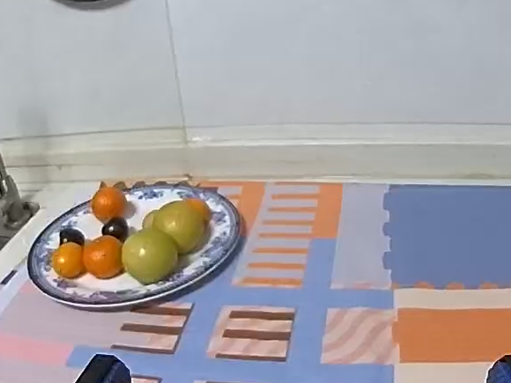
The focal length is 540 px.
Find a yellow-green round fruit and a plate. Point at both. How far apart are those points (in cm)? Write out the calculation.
Yellow-green round fruit: pixel (151, 254), depth ≈ 44.5 cm
Plate: pixel (87, 293), depth ≈ 44.4 cm
Gap across the image ≈ 7.0 cm
Depth gap = 44.5 - 44.4 = 0.1 cm
Total distance = sqrt(gap across the image^2 + depth gap^2) = sqrt(7.0^2 + 0.1^2) = 7.0 cm
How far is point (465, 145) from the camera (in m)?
0.592
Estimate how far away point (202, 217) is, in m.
0.530
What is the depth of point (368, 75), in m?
0.581
